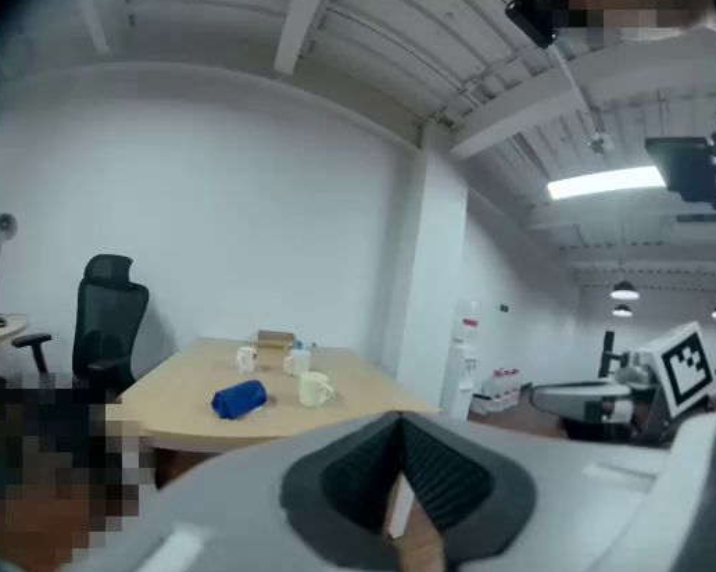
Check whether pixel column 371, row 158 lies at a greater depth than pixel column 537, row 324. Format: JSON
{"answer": false}
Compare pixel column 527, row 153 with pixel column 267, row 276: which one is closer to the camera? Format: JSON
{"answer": "pixel column 267, row 276"}
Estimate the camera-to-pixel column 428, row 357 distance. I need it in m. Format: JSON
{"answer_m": 1.48}
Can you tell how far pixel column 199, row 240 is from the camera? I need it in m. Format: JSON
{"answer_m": 1.13}
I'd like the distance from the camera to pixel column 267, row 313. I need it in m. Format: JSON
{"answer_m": 1.29}
